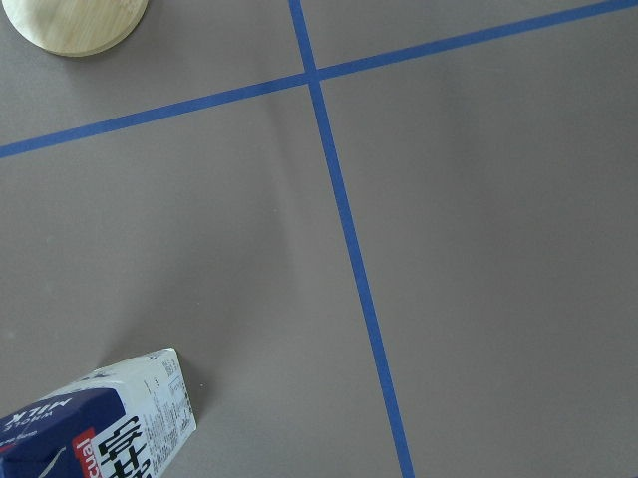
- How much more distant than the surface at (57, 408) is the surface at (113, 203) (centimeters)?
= 13.0
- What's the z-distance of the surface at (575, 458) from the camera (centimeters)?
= 38.7
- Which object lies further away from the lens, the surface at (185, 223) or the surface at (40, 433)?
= surface at (185, 223)
